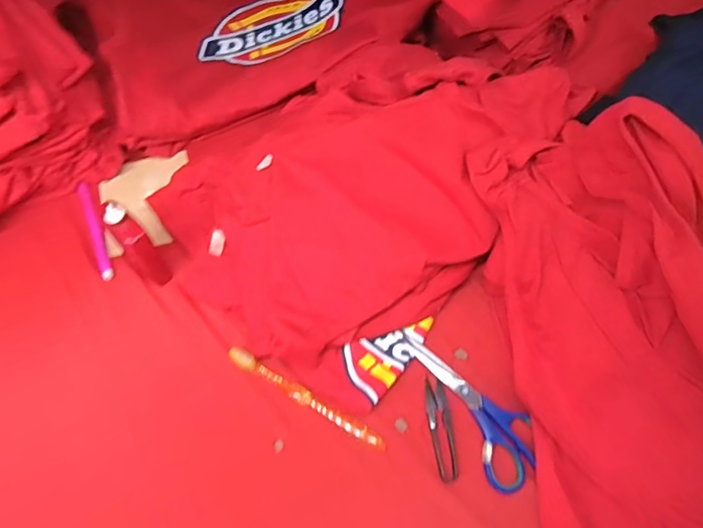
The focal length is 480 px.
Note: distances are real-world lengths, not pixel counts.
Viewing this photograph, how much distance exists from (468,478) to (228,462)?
226 millimetres

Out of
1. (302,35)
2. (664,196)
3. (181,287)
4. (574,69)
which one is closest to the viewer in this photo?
(664,196)

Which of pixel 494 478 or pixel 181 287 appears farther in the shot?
pixel 181 287

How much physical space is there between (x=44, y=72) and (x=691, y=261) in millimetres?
619

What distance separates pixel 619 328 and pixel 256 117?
1.564 ft

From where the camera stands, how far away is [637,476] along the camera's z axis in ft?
1.42

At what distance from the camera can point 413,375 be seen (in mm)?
495

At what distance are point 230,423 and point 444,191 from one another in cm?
30.9

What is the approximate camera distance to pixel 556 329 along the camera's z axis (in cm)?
47.8

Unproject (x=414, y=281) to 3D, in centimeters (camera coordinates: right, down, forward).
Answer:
(6.2, 1.7, 47.5)

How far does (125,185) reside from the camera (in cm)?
58.4

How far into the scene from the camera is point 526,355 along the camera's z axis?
19.01 inches

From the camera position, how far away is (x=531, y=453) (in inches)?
18.26

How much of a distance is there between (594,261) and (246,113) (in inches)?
17.41

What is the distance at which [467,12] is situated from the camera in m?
0.46

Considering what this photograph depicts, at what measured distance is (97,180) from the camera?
0.58 m

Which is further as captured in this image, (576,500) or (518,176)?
(518,176)

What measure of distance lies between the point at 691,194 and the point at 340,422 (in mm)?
379

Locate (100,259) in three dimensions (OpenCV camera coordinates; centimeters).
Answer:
(-27.7, -0.5, 53.2)

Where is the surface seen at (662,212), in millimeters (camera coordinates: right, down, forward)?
(275, -46, 427)

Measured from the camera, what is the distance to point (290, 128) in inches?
22.18

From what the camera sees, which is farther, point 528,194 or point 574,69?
point 574,69

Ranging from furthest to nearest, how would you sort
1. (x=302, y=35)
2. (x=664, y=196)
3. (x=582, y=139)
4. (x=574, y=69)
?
(x=302, y=35), (x=574, y=69), (x=582, y=139), (x=664, y=196)
